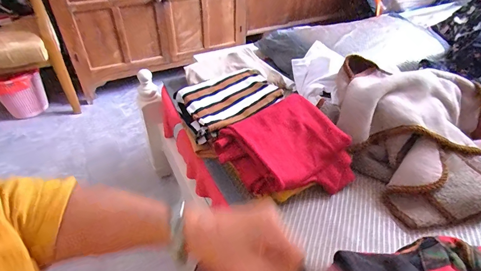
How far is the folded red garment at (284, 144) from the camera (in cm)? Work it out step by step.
Opposite edges: (214, 144), (349, 144)
Actual size ≈ 30.0 cm
Apparent size = 349 - 214 = 135 px
Focal length ≈ 300 px
Distance = focal length · actual size / apparent size = 300 · 30.0 / 135 = 66.7 cm
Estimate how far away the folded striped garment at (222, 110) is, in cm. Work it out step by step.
Opposite edges: (184, 122), (264, 76)
Actual size ≈ 24.5 cm
Apparent size = √((264 - 184)² + (122 - 76)²) = 92 px
Distance = focal length · actual size / apparent size = 300 · 24.5 / 92 = 79.9 cm
